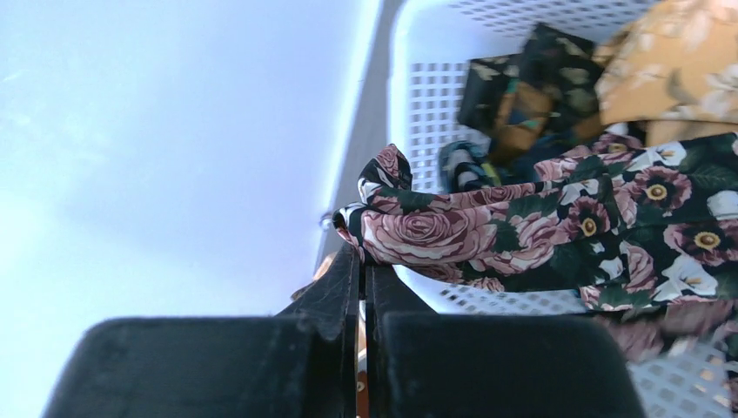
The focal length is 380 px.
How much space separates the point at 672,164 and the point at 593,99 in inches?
6.17

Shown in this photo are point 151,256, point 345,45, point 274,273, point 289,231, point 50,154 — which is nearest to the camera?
point 50,154

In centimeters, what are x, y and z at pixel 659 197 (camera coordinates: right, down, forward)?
(10.1, -0.5, 13.1)

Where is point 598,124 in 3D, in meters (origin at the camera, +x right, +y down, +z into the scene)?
(0.160, -0.061, 0.263)

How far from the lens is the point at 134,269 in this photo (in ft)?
1.841

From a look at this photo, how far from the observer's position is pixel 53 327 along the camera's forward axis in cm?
55.0

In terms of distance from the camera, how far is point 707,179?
0.128 m

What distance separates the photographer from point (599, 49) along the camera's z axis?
253mm

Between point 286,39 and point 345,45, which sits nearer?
point 286,39

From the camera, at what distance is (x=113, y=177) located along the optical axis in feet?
1.492

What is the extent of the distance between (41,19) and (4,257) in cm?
29.4

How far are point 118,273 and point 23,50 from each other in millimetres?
324

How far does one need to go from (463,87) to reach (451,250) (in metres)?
0.242

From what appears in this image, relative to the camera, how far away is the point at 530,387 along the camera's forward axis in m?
0.030

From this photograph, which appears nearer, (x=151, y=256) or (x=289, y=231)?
(x=151, y=256)

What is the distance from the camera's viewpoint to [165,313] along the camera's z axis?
2.167ft

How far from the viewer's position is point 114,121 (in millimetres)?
413

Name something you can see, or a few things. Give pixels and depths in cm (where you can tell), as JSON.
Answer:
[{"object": "tie", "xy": [426, 235]}, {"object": "white basket", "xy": [426, 96], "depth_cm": 32.2}]
